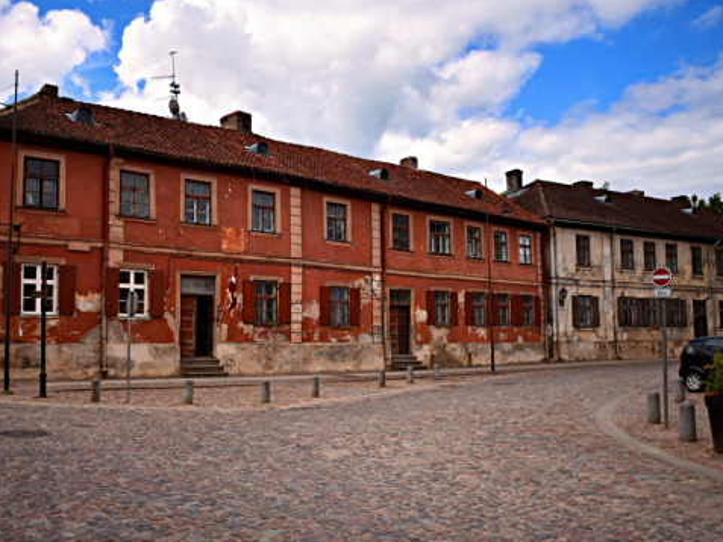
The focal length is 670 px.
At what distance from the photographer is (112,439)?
967 centimetres

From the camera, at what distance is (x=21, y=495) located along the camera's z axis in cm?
605

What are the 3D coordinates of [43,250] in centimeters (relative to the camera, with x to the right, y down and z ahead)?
(-979, -65, 1946)

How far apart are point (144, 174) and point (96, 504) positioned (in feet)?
58.2

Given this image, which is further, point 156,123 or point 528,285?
point 528,285

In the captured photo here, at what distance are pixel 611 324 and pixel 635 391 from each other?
66.0 feet

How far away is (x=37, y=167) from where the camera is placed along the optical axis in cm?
1976

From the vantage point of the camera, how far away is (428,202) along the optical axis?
30602 millimetres

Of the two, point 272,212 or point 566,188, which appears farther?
point 566,188

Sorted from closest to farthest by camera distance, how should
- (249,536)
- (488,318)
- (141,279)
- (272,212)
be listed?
(249,536), (141,279), (272,212), (488,318)

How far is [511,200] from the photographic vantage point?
40564mm

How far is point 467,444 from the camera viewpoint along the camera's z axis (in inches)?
401

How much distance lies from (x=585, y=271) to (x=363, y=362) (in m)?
16.3

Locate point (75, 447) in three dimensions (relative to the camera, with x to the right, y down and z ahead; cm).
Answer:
(-402, 249, 886)

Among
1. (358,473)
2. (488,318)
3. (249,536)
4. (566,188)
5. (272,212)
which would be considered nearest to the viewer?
(249,536)

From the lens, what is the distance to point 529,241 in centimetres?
3602

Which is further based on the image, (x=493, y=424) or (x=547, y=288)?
(x=547, y=288)

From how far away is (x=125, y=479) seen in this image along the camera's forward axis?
7029 millimetres

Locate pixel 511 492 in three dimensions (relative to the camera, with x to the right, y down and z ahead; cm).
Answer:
(154, 233, 720)

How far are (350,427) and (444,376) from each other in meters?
14.6

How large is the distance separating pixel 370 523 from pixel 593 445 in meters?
5.63

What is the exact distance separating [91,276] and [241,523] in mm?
16696

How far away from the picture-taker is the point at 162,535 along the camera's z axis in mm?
5126
